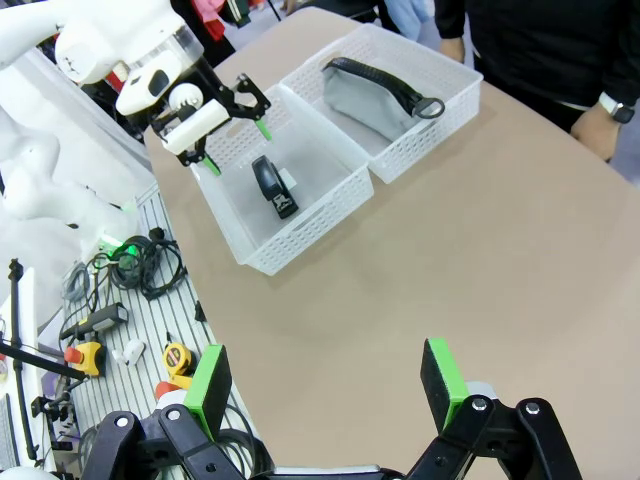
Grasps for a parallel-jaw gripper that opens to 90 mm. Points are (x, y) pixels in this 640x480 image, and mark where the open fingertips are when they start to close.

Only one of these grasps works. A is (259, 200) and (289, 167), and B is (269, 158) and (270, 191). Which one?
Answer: A

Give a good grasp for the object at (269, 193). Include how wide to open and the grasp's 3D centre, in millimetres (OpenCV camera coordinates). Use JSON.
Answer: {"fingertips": [[257, 198], [293, 174]], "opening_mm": 69, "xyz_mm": [-71, -98, 568]}

